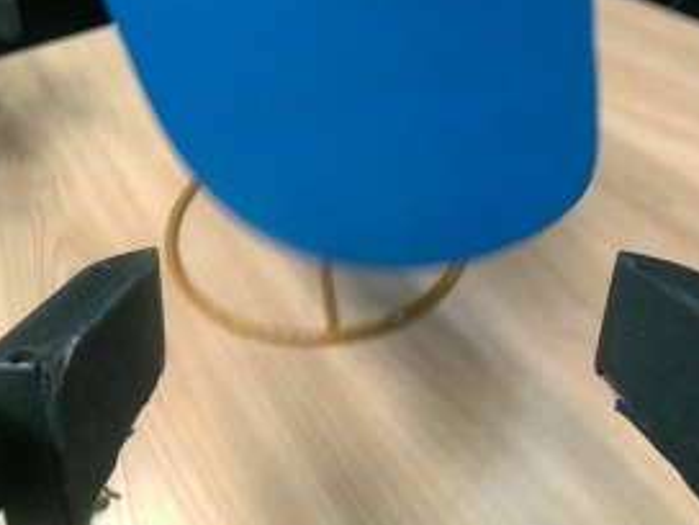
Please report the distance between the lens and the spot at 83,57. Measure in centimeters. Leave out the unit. 44.1
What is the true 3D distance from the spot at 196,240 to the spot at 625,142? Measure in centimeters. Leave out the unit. 25.5
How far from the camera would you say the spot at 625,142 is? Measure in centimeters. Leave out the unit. 33.7
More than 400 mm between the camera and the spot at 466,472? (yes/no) No
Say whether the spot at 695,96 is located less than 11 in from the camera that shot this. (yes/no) No
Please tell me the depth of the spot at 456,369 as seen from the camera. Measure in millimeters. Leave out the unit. 235
